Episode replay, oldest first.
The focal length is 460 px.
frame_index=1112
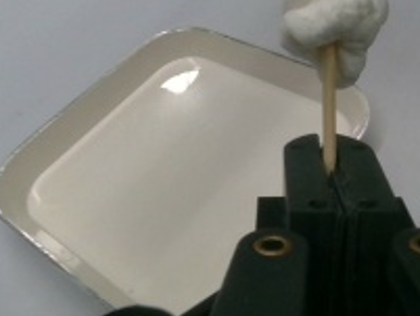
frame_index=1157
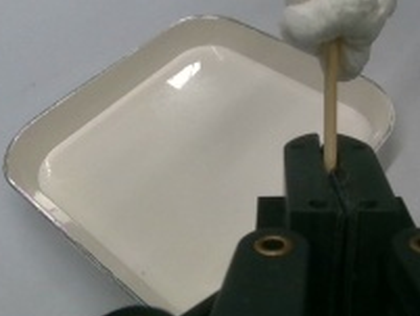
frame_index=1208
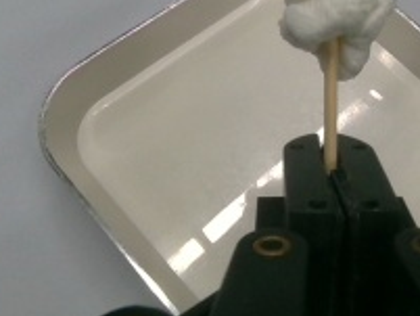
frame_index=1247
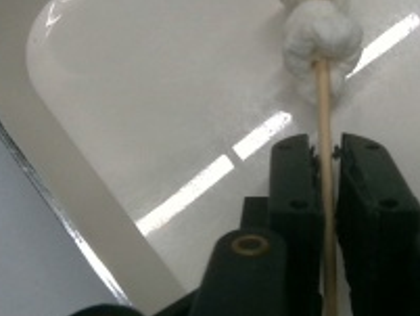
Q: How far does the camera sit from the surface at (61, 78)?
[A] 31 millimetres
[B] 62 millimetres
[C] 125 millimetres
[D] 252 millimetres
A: [C] 125 millimetres
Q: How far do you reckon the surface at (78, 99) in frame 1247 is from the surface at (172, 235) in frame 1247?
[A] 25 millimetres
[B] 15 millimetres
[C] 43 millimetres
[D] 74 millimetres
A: [C] 43 millimetres
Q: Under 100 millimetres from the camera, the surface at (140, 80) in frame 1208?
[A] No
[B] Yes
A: [A] No
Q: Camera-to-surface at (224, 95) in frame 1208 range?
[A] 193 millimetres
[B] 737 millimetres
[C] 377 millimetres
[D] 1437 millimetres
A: [A] 193 millimetres
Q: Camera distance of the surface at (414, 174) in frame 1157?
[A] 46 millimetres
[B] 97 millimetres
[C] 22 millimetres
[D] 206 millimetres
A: [D] 206 millimetres
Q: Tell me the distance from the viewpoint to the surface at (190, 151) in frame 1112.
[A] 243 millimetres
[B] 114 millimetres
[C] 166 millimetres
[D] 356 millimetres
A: [A] 243 millimetres
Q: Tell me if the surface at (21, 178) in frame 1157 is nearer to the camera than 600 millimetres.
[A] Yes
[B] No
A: [A] Yes
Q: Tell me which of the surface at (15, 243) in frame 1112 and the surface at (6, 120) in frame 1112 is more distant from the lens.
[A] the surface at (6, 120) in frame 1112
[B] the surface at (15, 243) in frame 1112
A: [A] the surface at (6, 120) in frame 1112
